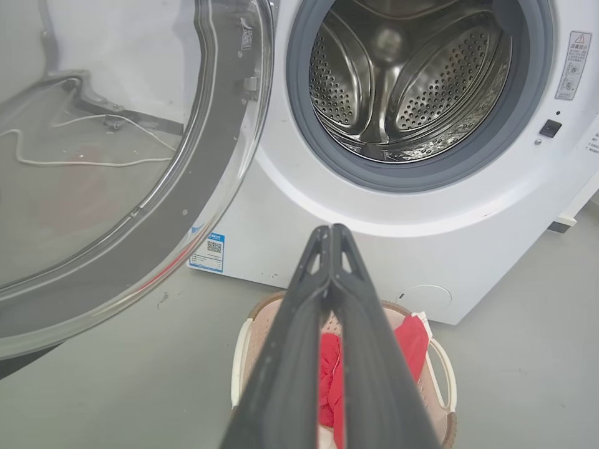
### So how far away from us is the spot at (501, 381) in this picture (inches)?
24.2

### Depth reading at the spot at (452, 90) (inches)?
27.8

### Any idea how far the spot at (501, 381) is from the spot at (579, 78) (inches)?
23.9

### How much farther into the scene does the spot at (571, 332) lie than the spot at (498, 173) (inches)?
11.8

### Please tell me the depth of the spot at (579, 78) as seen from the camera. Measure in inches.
13.3

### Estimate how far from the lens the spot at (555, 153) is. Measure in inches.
15.6

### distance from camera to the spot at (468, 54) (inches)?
25.8

